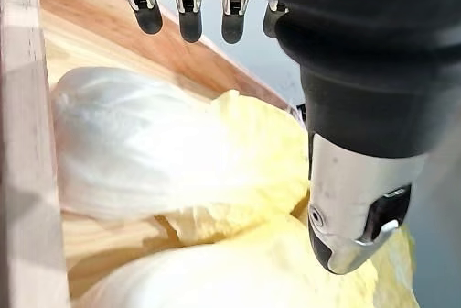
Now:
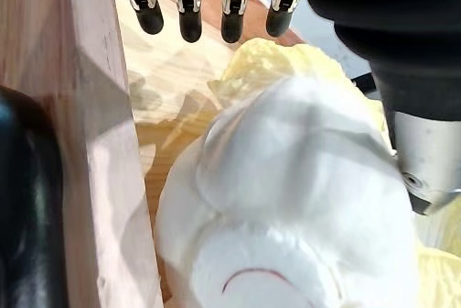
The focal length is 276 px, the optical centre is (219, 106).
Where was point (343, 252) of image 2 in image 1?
out of view
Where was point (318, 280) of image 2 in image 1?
out of view
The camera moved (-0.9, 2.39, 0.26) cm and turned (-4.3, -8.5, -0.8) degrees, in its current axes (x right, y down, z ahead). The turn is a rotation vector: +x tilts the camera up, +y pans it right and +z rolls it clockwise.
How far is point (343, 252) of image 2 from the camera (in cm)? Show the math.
Same point in image 1: out of view, so can't triangulate
Estimated depth ≈ 7.6 cm
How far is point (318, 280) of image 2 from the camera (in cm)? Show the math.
Same point in image 1: out of view, so can't triangulate
Estimated depth ≈ 7.4 cm
